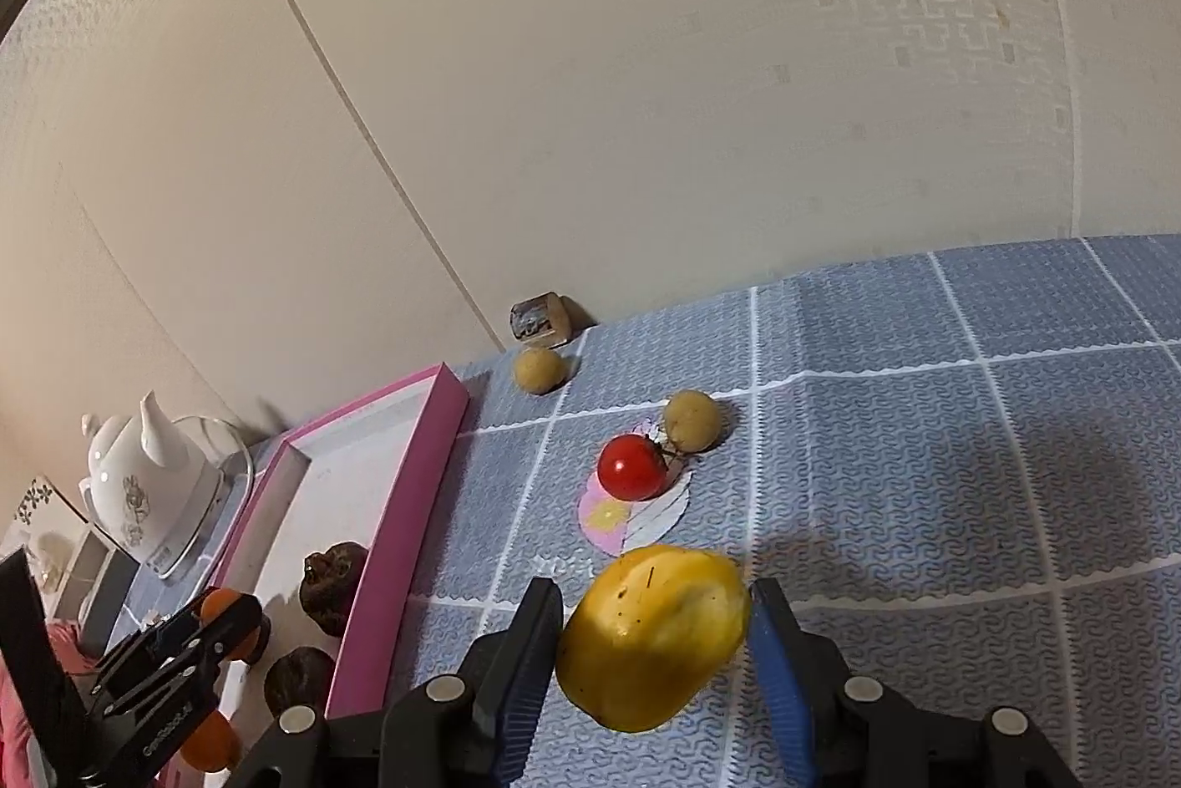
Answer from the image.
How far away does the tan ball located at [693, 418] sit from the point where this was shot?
Looks like 0.200 metres.

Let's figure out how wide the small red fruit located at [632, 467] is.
0.027 metres or so.

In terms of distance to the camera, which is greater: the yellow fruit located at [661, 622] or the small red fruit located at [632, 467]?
The small red fruit, it's more distant.

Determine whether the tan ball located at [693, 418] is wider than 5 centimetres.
no

